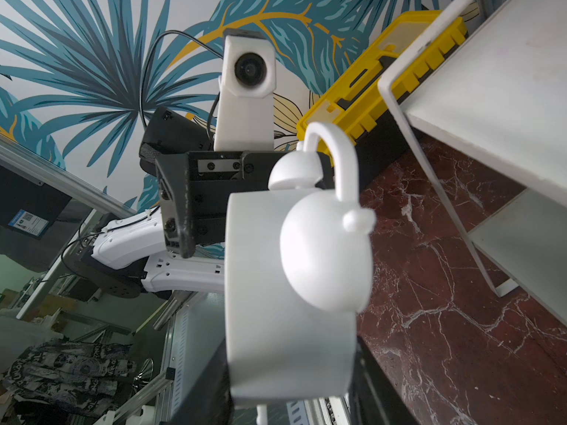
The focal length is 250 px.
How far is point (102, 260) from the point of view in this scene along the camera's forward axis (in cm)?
40.9

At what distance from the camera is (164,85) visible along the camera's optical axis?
553 mm

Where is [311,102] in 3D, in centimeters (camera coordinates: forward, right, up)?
(64.1, 7.3, 26.7)

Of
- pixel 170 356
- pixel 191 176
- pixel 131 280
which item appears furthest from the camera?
pixel 170 356

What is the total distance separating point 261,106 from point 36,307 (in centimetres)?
95.7

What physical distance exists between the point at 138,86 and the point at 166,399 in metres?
0.773

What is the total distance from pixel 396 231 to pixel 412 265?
75 millimetres

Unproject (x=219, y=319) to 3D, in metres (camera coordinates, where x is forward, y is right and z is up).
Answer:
(0.745, -0.187, -0.291)

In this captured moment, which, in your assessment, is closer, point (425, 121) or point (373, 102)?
point (425, 121)

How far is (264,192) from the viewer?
0.100 metres

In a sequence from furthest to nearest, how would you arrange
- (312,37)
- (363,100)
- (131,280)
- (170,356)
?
(170,356) → (312,37) → (363,100) → (131,280)

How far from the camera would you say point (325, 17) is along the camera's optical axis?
21.49 inches

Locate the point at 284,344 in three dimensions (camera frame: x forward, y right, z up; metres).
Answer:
(0.080, 0.001, -0.039)

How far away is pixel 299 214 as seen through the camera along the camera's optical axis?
0.082 metres

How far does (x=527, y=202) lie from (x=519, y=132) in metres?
0.185

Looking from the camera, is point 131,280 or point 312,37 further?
point 312,37

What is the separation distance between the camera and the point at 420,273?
0.425m

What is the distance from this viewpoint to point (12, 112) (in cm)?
52.7

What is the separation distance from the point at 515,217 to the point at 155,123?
0.350 metres

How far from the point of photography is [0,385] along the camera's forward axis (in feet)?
5.849

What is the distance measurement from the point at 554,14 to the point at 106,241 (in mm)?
510

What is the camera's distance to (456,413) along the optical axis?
0.316m

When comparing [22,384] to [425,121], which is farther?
[22,384]
